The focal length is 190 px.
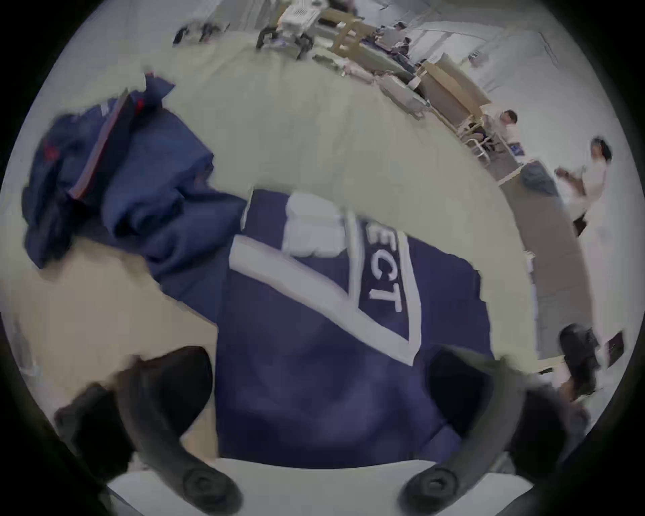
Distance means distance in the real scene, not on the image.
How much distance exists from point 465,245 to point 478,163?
80.3 cm

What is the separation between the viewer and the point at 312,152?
22.3 centimetres

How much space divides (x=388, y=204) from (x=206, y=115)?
28.6cm

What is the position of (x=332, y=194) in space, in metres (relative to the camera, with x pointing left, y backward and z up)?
(-0.011, -0.211, 0.074)

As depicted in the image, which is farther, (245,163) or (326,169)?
(326,169)

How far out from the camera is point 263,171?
189 millimetres

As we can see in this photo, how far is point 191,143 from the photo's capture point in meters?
0.14

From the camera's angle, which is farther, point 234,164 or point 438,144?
point 438,144

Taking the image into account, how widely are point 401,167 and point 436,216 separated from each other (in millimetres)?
104

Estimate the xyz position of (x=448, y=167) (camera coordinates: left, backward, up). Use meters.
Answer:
(-0.340, -0.404, 0.245)

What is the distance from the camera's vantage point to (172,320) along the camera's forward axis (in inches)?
4.30

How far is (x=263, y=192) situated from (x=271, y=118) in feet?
0.48

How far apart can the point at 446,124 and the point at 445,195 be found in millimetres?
1193

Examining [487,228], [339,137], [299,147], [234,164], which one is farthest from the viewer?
[487,228]

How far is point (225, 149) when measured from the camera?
0.588ft

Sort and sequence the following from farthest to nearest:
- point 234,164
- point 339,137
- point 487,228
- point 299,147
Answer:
1. point 487,228
2. point 339,137
3. point 299,147
4. point 234,164

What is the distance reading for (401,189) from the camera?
26.8 cm

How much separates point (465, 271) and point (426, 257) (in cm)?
10.6

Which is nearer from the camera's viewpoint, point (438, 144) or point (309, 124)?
point (309, 124)

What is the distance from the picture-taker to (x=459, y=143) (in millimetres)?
645

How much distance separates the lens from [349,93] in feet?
1.13

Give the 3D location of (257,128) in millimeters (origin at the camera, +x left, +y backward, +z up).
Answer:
(85, -205, 171)

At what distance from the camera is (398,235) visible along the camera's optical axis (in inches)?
8.81
